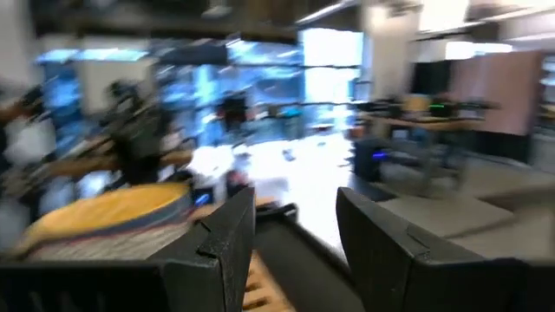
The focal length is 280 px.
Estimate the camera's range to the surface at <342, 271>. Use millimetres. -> 603 millimetres
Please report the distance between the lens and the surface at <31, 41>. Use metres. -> 2.89 metres
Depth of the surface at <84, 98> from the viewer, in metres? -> 3.29 metres
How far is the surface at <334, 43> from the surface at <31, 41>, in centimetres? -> 377 centimetres
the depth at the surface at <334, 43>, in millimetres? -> 4346 millimetres
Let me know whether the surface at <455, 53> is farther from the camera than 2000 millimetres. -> yes
